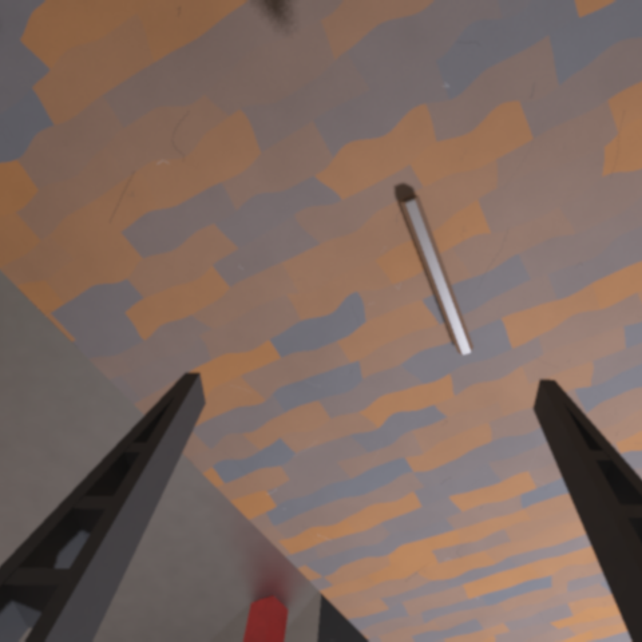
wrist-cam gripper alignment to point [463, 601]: Right by 2.4 inches, then down by 10.0 inches.
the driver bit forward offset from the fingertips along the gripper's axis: 3.5 inches.
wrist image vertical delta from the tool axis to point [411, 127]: Up by 1.8 inches.
